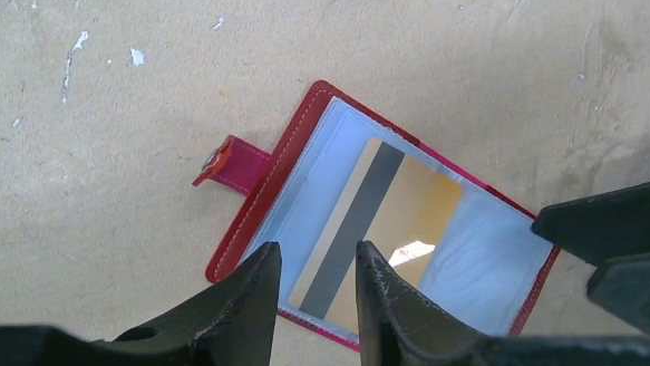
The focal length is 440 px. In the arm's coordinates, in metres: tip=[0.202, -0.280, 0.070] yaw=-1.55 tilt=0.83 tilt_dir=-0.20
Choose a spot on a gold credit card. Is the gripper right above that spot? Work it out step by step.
Gold credit card: pixel (408, 224)
Spot straight below the gripper: (297, 231)
Gap right in the image ≈ 0.052 m
Gap up in the image ≈ 0.002 m
Image right, in the arm's axes = (cos(yaw), sin(yaw)) = (cos(-1.55), sin(-1.55)) = (0.021, -1.000)
Image up, in the arm's axes = (-sin(yaw), cos(yaw)) = (1.000, 0.021)
Move = gap right × image right + gap up × image up = 0.052 × (0.021, -1.000) + 0.002 × (1.000, 0.021) = (0.003, -0.052) m
Goal = tip + move = (0.202, -0.280) + (0.003, -0.052) = (0.205, -0.332) m
Length of the move = √(0.003² + (-0.052)²) = 0.052 m
Lined up (within 0.02 m)? 0.052 ≥ 0.02, so no
